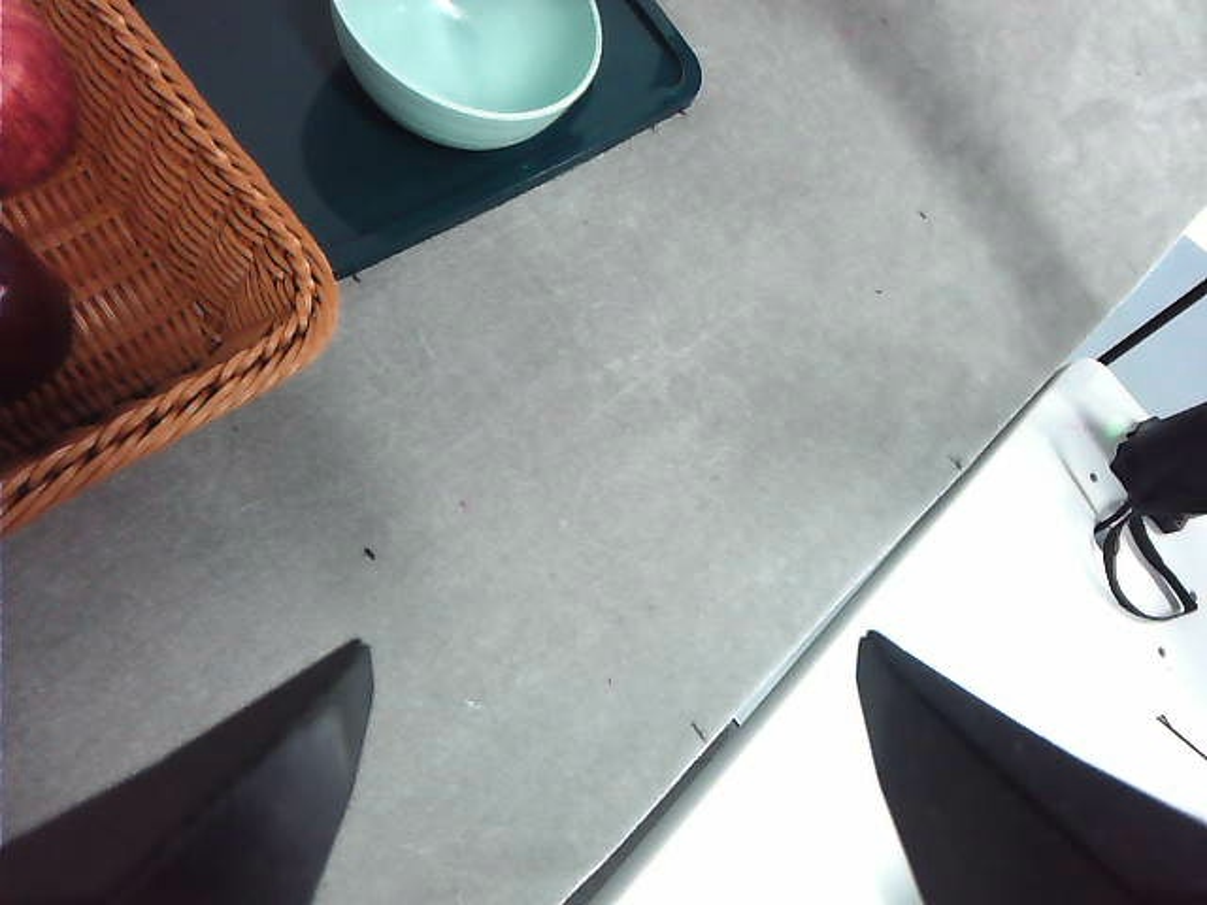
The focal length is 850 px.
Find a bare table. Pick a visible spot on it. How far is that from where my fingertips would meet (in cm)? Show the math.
Where the fingertips would meet: at (624, 659), depth ≈ 12.3 cm
Bare table: at (623, 472), depth ≈ 39.6 cm
Ahead = object depth - fingertip depth = 39.6 - 12.3 = 27.3 cm
Right of the fingertips ≈ 0.1 cm
Down from the fingertips ≈ -2.1 cm
Distance = sqrt(ahead^2 + right^2 + down^2) = sqrt(27.3^2 + 0.1^2 + (-2.1)^2) = 27.4 cm
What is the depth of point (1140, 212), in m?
0.616
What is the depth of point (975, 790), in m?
0.087
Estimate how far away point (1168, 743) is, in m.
0.462
